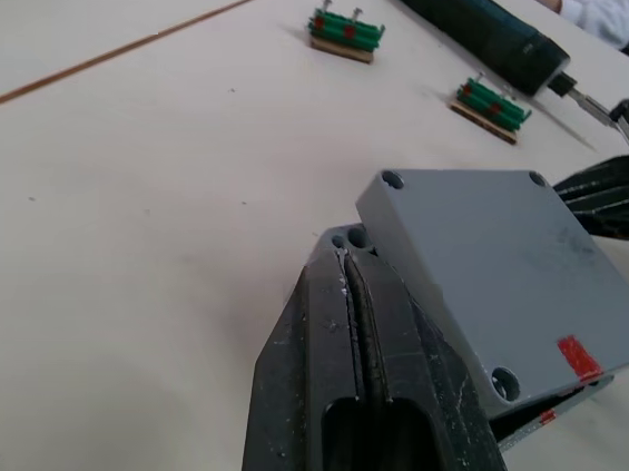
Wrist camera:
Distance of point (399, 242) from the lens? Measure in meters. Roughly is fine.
0.12 m
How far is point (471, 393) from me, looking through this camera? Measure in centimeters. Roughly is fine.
6 cm
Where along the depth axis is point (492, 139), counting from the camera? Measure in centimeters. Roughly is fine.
28 cm
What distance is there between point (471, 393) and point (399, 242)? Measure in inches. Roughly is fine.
2 in
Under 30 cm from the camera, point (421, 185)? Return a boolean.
true
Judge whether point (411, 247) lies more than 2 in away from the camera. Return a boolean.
true
